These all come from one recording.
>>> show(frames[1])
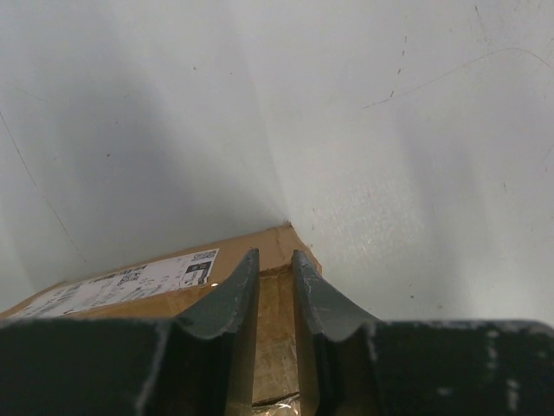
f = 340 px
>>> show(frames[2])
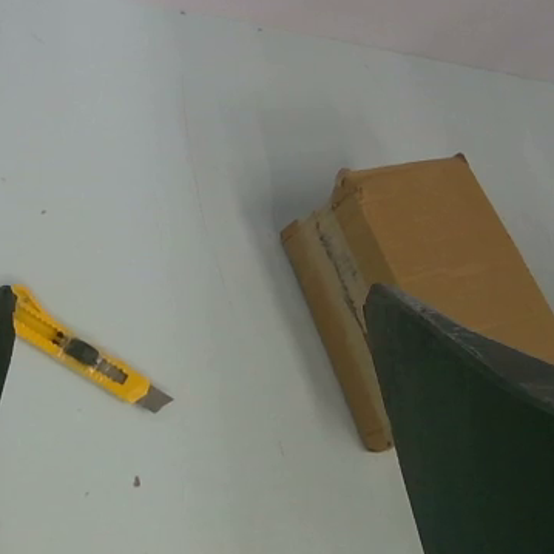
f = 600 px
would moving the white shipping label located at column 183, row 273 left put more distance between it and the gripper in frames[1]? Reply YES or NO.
YES
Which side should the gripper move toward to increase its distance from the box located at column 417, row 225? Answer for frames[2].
left
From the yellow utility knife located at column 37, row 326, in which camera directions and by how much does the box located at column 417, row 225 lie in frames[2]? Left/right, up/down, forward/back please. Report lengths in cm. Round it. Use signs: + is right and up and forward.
(+29, +7, +2)
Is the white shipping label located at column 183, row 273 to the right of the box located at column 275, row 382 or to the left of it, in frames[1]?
left
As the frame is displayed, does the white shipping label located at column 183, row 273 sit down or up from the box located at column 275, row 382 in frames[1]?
up
